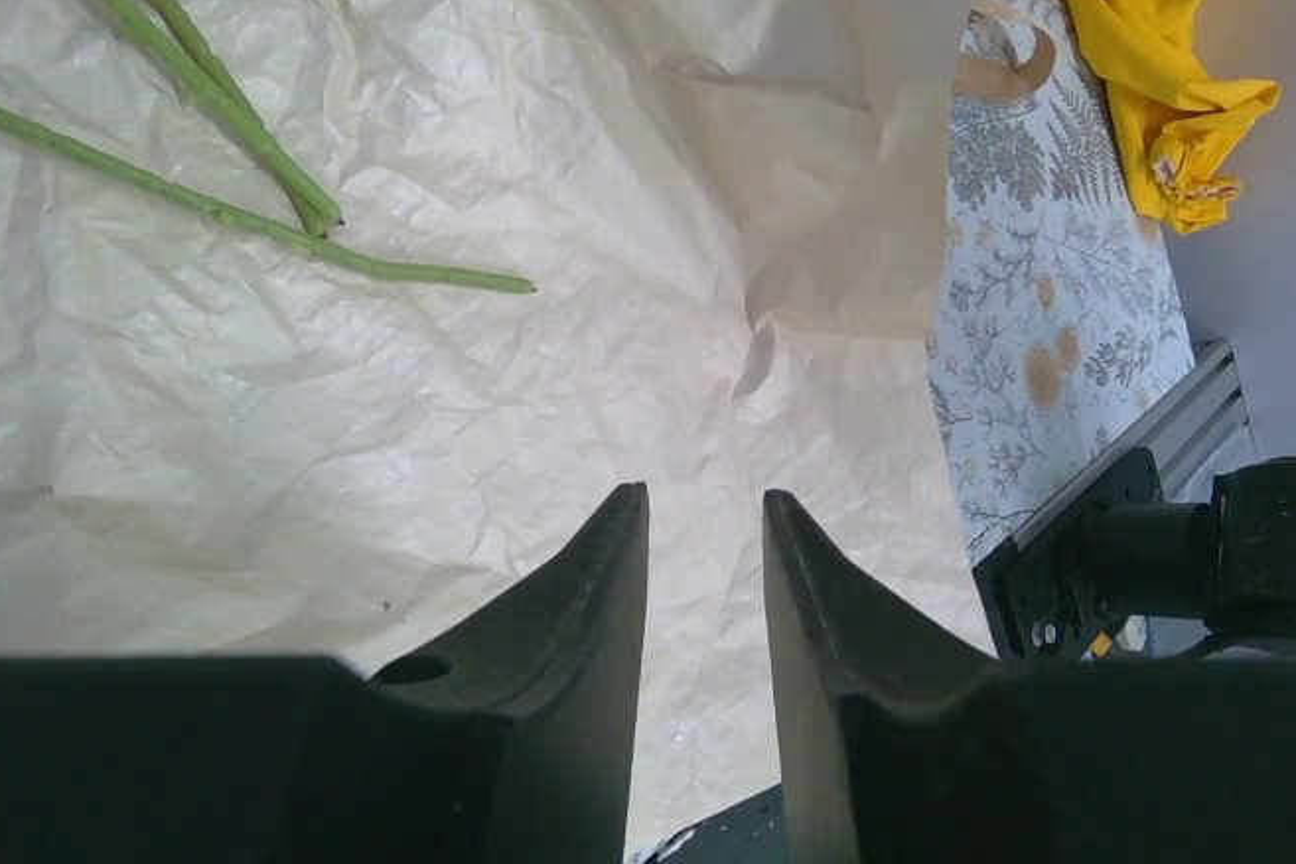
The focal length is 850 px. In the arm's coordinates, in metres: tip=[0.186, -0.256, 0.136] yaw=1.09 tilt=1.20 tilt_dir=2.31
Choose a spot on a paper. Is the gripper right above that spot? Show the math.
Paper: pixel (239, 450)
Where the gripper would land: (425, 530)
Gap right in the picture: about -0.050 m
Gap up in the picture: about 0.018 m
Picture right, in the arm's axes = (cos(yaw), sin(yaw)) = (cos(1.09), sin(1.09)) = (0.462, 0.887)
Picture up, in the arm's axes = (-sin(yaw), cos(yaw)) = (-0.887, 0.462)
Move = gap right * picture right + gap up * picture up = -0.050 * (0.462, 0.887) + 0.018 * (-0.887, 0.462) = (-0.039, -0.036) m
New position = tip + move = (0.186, -0.256) + (-0.039, -0.036) = (0.147, -0.292) m
Length of the move = sqrt((-0.039)^2 + (-0.036)^2) = 0.053 m
Lined up (within 0.02 m)? 0.053 >= 0.02, so no
